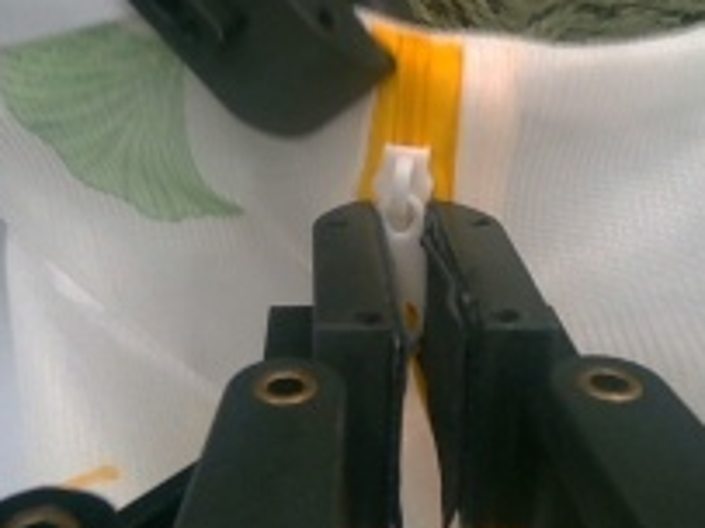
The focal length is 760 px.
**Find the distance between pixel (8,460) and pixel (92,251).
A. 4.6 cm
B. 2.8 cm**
A

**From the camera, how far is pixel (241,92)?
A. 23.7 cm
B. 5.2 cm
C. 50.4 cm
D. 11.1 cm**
D

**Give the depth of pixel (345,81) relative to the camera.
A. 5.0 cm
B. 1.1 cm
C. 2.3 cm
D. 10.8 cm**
D

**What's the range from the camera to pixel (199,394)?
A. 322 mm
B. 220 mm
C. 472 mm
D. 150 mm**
D

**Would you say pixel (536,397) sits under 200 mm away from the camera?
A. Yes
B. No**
A

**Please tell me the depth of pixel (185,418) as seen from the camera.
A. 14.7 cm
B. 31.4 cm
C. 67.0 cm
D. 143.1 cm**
A

